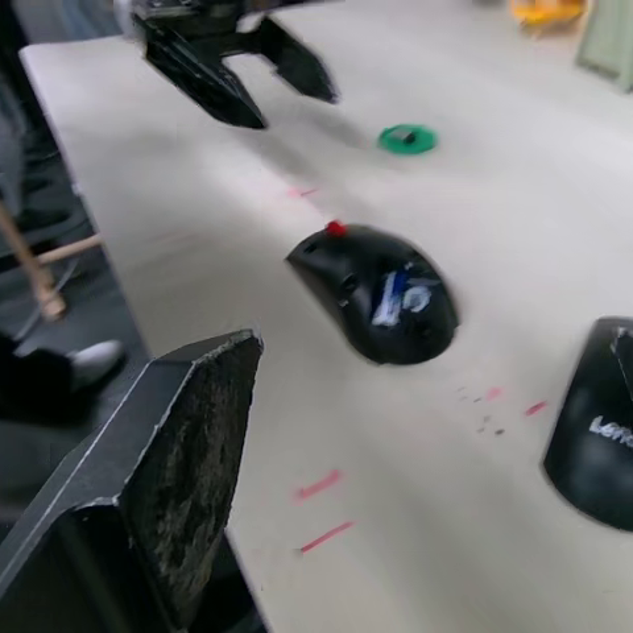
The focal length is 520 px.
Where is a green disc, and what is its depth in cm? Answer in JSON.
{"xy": [401, 139], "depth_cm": 41.7}
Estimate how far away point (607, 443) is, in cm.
19.2
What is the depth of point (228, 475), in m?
0.083
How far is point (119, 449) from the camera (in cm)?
6.0
